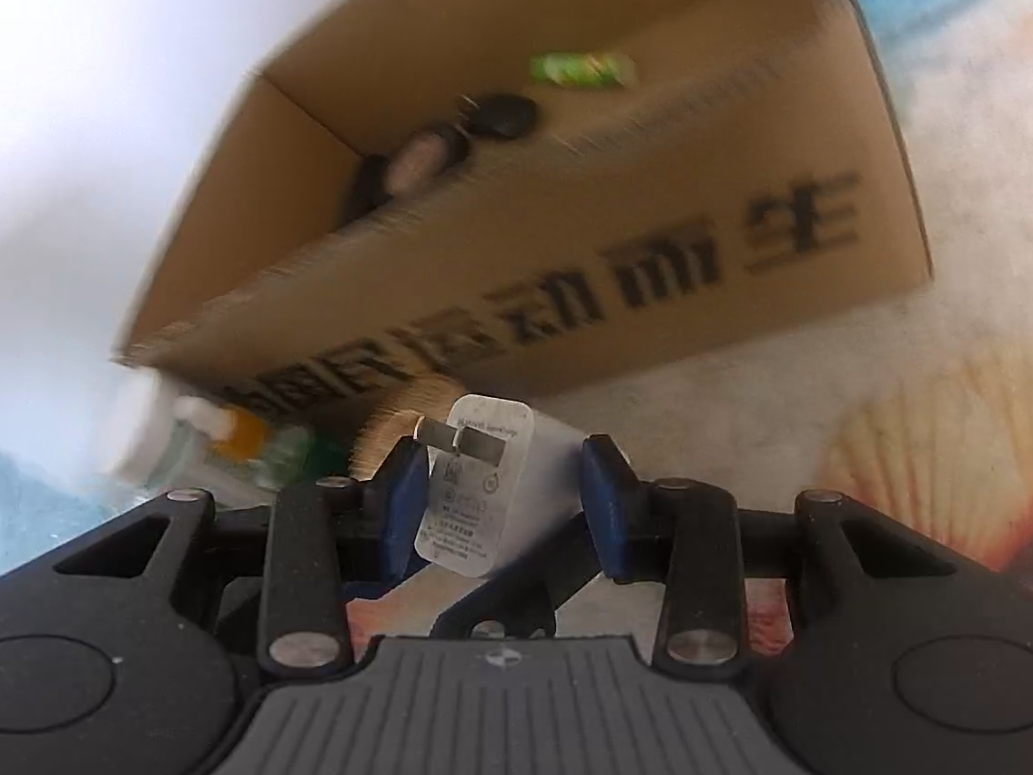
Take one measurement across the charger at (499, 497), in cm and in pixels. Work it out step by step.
True size ≈ 3.4 cm
Endpoints: (493, 573), (507, 400)
Size in pixels = √((507 − 493)² + (573 − 400)²) = 174 px
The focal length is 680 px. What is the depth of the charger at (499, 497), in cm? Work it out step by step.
Depth = focal length × true size ÷ size in pixels = 680 × 3.4 ÷ 174 = 13.3 cm
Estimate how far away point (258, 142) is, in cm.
37.1
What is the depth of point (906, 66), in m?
0.226
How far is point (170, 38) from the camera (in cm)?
96.8
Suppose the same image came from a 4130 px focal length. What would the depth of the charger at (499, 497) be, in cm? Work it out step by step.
Depth = focal length × true size ÷ size in pixels = 4130 × 3.4 ÷ 174 = 80.7 cm
